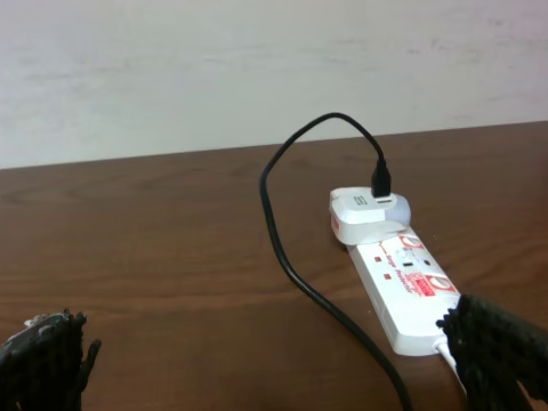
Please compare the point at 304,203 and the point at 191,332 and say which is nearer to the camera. point at 191,332
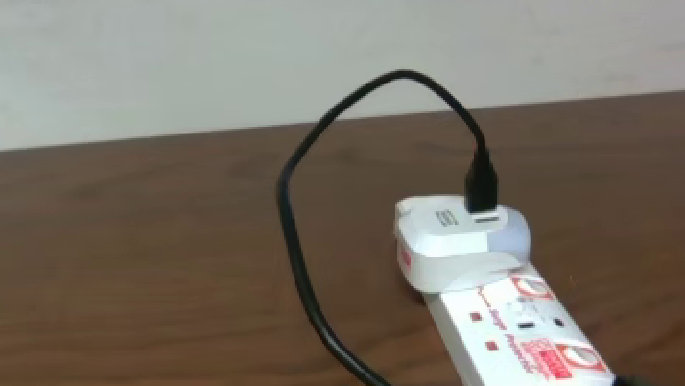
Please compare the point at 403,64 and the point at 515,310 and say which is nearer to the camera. point at 515,310
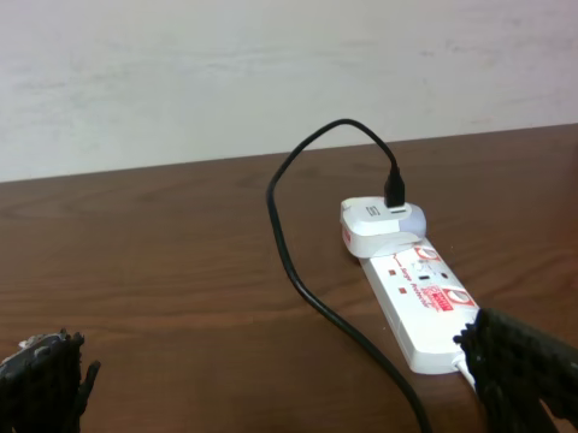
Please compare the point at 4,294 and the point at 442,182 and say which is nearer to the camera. point at 4,294
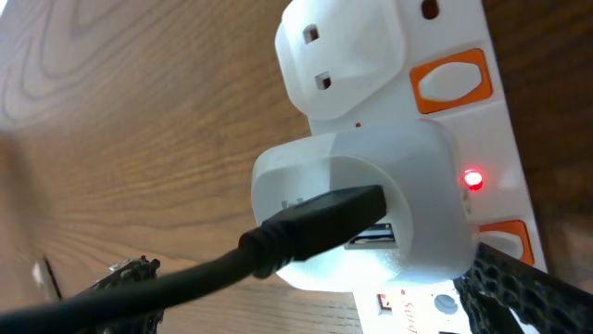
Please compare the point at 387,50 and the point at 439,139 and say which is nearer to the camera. point at 439,139
